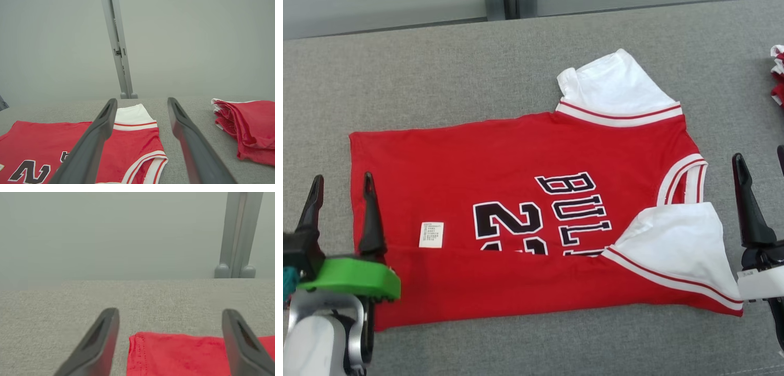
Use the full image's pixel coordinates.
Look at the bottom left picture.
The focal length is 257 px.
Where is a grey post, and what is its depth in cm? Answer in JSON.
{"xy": [244, 200], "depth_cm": 60.7}
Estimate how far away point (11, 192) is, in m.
0.58
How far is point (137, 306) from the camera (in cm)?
32.6
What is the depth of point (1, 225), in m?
0.63
